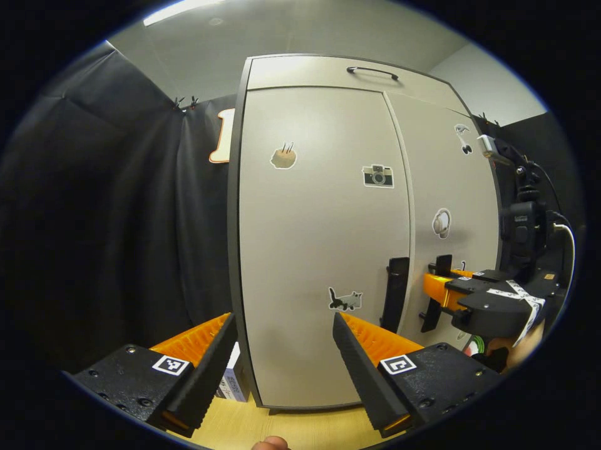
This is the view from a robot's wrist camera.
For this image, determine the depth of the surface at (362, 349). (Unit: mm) It's roughly 87 mm from the lens.
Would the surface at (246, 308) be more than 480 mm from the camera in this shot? no
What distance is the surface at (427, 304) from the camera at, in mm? Somewhere near 272 mm.
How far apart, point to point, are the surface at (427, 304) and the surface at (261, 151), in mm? Approximately 392 mm.
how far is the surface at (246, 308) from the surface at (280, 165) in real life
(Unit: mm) 239 mm
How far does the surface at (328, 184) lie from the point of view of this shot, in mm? Depth: 269 mm.
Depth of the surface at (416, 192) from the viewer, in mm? Close to 273 mm.
